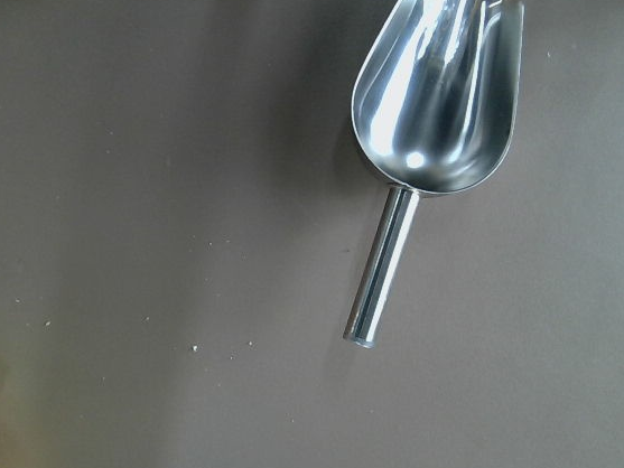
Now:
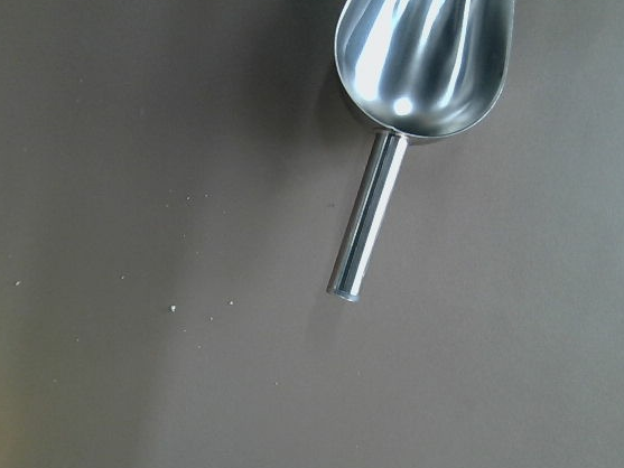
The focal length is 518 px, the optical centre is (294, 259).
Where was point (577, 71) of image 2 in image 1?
[580, 124]
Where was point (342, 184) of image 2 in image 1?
[356, 230]
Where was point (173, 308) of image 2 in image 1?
[194, 348]
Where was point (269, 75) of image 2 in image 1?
[288, 128]
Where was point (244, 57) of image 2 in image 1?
[265, 112]
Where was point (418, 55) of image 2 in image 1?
[430, 110]
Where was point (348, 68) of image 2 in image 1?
[364, 126]
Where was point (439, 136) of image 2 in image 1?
[449, 191]
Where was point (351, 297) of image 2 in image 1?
[366, 343]
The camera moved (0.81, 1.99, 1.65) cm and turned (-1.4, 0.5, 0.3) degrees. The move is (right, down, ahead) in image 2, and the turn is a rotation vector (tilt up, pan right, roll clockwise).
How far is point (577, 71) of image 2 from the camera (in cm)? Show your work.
Match in image 1: (580, 124)
Lens distortion: small
Without the rotation = (580, 124) rotated by (1.4, -0.5, -0.3) degrees = (575, 110)
Disparity in y = 110 − 71 = 39 px
Pixels from centre = 110 − 259 = -149 px
Depth = (focal length × move down − pixels from centre × move ahead) ÷ disparity = (518 × 1.99 − (-149) × 1.65) ÷ 39 = (1030.82 − (-245.85)) ÷ 39 = 1276.67 ÷ 39 = 32.7 cm
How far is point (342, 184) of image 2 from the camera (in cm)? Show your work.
Match in image 1: (356, 230)
Lens distortion: small
Without the rotation = (356, 230) rotated by (1.4, -0.5, -0.3) degrees = (351, 217)
Disparity in y = 217 − 184 = 33 px
Pixels from centre = 217 − 259 = -42 px
Depth = (focal length × move down − pixels from centre × move ahead) ÷ disparity = (518 × 1.99 − (-42) × 1.65) ÷ 33 = (1030.82 − (-69.3)) ÷ 33 = 1100.12 ÷ 33 = 33.3 cm
